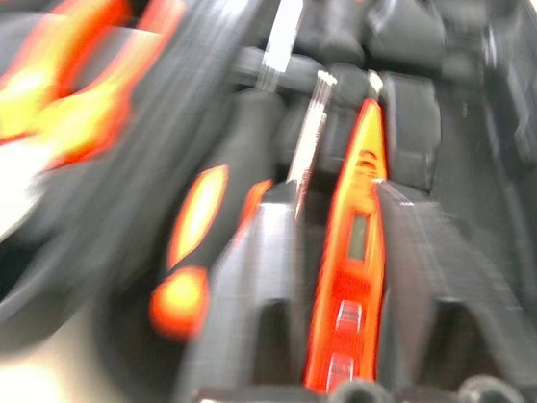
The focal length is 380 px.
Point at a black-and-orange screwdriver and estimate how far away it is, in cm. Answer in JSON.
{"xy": [241, 171], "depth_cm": 11.6}
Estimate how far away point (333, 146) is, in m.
0.133
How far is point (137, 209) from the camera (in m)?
0.103
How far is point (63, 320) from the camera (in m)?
0.089
